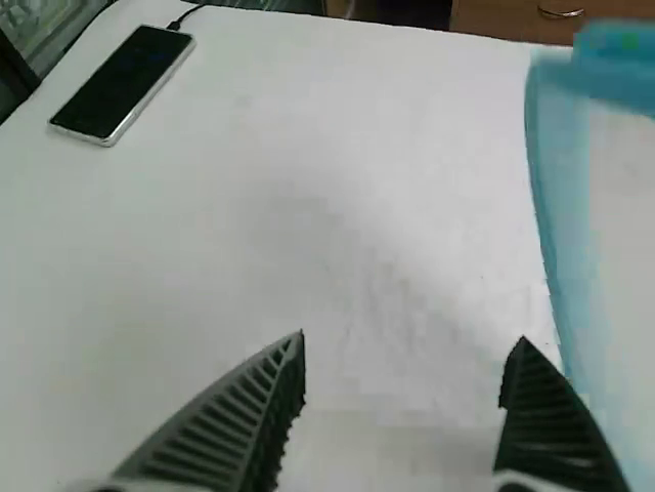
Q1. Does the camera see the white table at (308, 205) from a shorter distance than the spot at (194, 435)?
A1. nope

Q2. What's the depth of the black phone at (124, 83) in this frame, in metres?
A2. 0.399 metres

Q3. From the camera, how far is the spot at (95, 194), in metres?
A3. 0.356 metres

